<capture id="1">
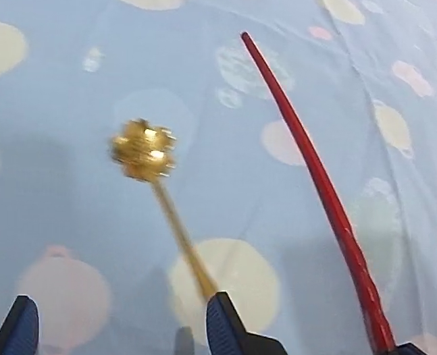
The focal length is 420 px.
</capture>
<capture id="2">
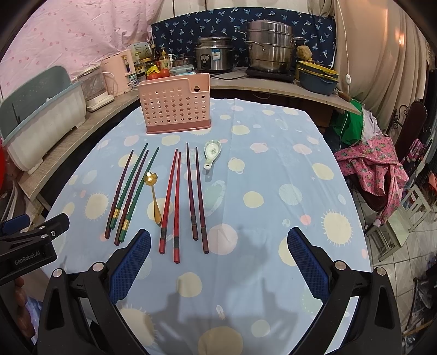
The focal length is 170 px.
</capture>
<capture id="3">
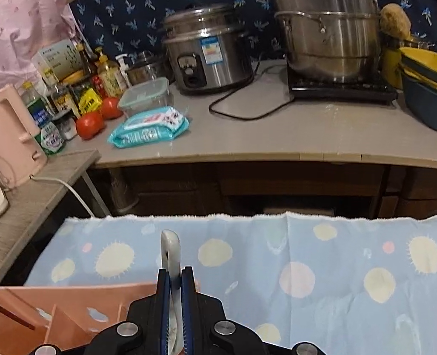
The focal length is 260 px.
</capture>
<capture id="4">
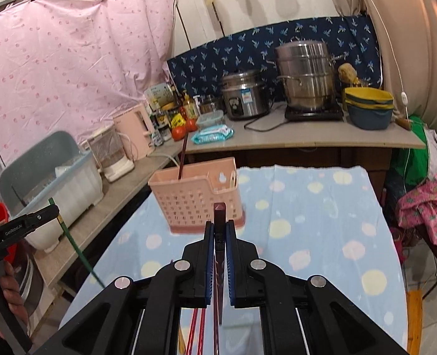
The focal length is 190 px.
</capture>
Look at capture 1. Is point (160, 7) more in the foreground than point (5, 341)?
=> No
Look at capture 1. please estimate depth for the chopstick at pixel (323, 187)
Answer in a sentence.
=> The camera sees the chopstick at pixel (323, 187) at a depth of 21.0 cm.
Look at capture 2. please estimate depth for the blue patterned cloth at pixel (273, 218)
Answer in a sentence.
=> As far as I can tell, the blue patterned cloth at pixel (273, 218) is 25.2 cm from the camera.
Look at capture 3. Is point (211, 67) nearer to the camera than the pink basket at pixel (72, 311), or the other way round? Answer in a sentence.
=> Measured from the camera, the closer of the pink basket at pixel (72, 311) and point (211, 67) is the pink basket at pixel (72, 311).
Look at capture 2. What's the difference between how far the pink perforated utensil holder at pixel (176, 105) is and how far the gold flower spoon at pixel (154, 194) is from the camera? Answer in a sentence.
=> The distance from the camera to the pink perforated utensil holder at pixel (176, 105) minus the distance to the gold flower spoon at pixel (154, 194) comes out to 9.5 cm.
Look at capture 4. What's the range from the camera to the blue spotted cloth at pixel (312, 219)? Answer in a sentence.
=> Measured from the camera, the blue spotted cloth at pixel (312, 219) is 38.5 cm away.
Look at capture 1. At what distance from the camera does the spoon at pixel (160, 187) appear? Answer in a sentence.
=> Seen from the camera, the spoon at pixel (160, 187) lies at a depth of 18.0 cm.
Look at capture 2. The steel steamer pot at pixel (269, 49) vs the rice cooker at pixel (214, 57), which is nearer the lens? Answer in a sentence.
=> In the comparison between the steel steamer pot at pixel (269, 49) and the rice cooker at pixel (214, 57), the closer to the camera is the steel steamer pot.
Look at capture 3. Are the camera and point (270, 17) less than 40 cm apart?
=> No
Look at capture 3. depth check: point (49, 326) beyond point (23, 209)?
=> No
